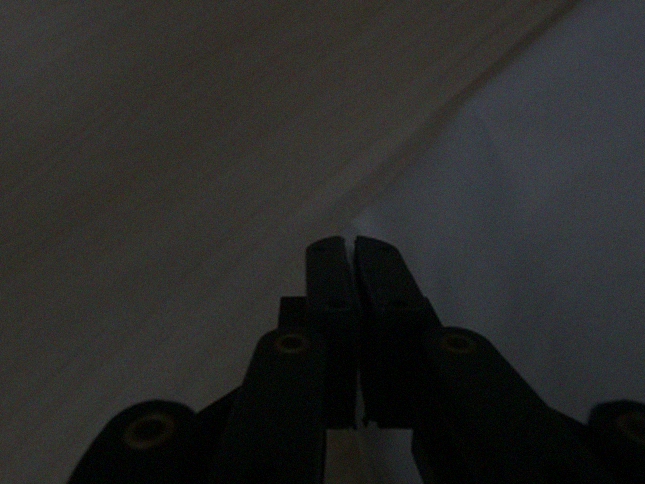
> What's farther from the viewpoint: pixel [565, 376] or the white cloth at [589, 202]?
The white cloth at [589, 202]
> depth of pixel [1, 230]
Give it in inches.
6.2 inches
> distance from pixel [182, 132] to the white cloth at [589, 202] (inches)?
6.4 inches
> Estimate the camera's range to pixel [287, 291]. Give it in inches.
6.2 inches
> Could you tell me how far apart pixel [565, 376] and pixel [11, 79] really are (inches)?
9.4 inches
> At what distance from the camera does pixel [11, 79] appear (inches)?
6.9 inches
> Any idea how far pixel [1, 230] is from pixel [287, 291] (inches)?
4.2 inches
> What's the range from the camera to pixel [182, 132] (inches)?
6.8 inches
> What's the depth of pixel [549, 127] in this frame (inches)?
7.2 inches
